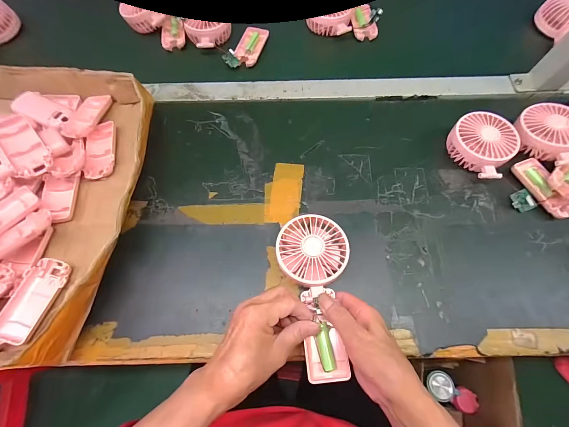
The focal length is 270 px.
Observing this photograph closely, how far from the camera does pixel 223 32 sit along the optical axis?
51.3cm

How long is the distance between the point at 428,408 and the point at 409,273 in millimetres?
156

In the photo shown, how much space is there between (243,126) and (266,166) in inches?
3.36

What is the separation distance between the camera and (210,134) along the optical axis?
0.45m

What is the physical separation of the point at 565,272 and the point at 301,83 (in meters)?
0.47

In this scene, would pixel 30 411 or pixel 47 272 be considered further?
pixel 30 411

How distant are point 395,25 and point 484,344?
36.22 inches

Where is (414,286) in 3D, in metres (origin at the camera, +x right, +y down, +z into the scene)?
(0.168, 0.094, 0.352)

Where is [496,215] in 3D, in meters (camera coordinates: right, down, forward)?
(0.302, 0.003, 0.388)

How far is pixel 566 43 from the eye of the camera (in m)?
0.41

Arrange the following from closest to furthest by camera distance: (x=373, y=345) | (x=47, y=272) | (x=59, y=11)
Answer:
1. (x=373, y=345)
2. (x=47, y=272)
3. (x=59, y=11)

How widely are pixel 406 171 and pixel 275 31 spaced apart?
371 millimetres

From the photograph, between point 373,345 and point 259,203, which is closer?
point 373,345

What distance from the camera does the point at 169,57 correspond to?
20.50 inches

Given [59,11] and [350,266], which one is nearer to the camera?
[350,266]

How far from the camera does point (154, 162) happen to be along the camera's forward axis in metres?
0.43

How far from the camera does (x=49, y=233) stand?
14.42 inches

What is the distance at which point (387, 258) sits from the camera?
0.37 metres

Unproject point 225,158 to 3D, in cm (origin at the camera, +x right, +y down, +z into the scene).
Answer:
(-9.4, -8.7, 43.1)

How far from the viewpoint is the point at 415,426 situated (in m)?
0.24

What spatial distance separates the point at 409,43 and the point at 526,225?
2.426 ft

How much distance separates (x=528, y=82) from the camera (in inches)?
18.15

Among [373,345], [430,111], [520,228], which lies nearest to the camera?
[373,345]
